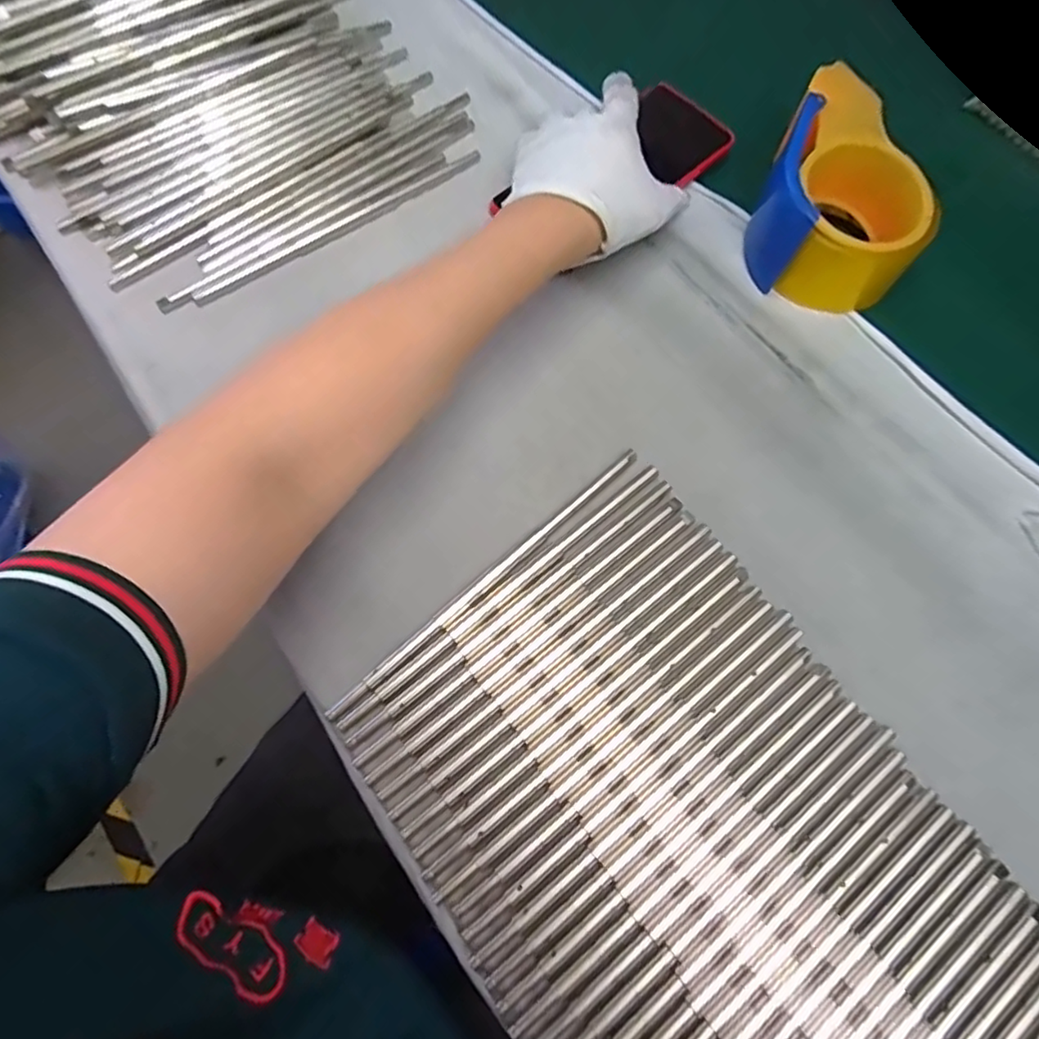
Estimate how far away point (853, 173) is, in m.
0.35
